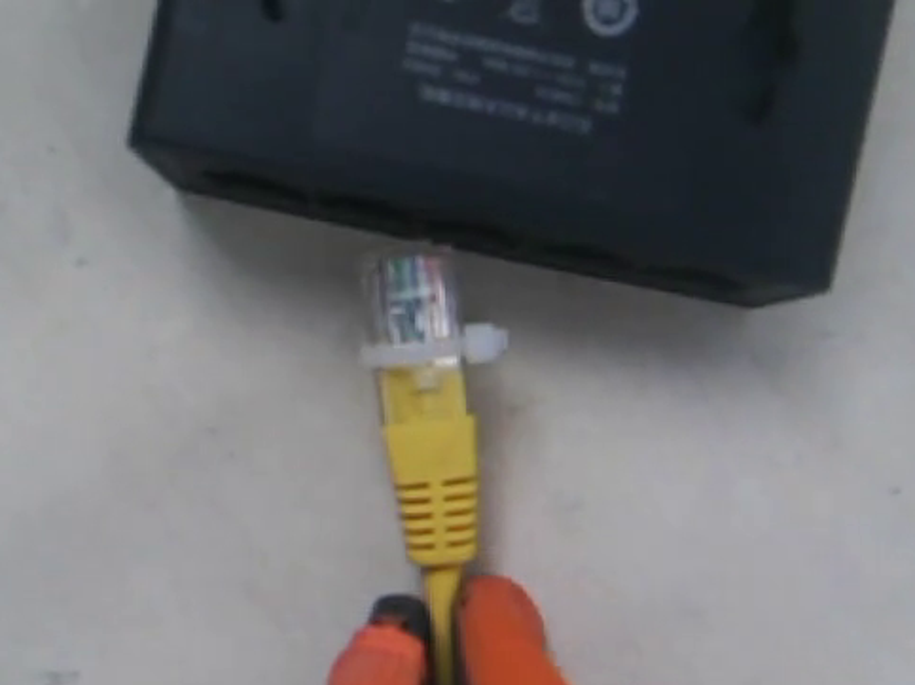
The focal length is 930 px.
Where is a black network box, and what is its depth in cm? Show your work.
Location: (656, 142)
Edges: (139, 153), (859, 153)
Size in the image = 859 - 139 = 720 px
True size ≈ 7.9 cm
Distance = focal length · true size / size in the image = 930 · 7.9 / 720 = 10.2 cm
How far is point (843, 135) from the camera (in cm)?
10.3
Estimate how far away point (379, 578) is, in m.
0.127
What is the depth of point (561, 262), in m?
0.118
